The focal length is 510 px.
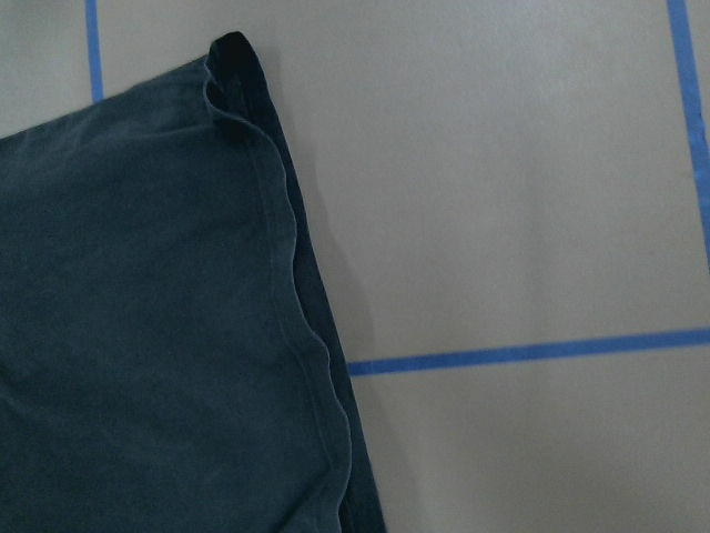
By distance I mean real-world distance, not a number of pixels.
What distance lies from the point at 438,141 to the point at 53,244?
29.1cm

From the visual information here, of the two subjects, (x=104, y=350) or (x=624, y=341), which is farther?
(x=104, y=350)

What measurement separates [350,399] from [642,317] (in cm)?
18.4

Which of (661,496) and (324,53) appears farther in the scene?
(324,53)

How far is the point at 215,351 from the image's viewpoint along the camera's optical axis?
1.148 feet

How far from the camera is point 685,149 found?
0.301 m

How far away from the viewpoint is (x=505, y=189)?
0.323m

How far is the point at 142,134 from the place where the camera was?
1.200 ft

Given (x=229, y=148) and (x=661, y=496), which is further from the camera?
(x=229, y=148)

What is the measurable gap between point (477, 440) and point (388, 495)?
68mm

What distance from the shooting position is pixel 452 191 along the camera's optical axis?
1.084 ft

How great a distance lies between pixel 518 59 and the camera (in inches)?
12.77

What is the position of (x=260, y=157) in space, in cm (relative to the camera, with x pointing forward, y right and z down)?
(35.5, -6.7, -7.5)

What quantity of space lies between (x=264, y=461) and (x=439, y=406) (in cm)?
12.0

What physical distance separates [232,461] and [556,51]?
1.104 feet

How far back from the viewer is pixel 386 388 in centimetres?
33.4

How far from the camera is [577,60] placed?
12.47 inches

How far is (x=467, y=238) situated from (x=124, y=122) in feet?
0.845

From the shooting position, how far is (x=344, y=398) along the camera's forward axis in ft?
1.085

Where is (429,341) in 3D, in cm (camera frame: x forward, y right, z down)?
(32.9, 4.7, 4.9)

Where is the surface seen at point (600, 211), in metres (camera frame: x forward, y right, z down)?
(0.310, 0.148, -0.032)
